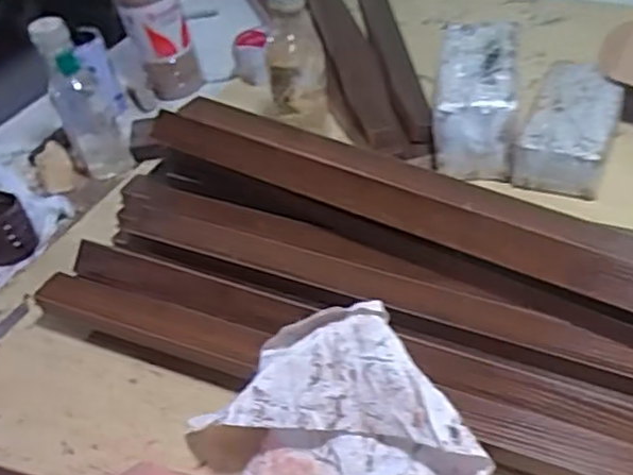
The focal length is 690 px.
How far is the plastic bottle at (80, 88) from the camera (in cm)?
90.0
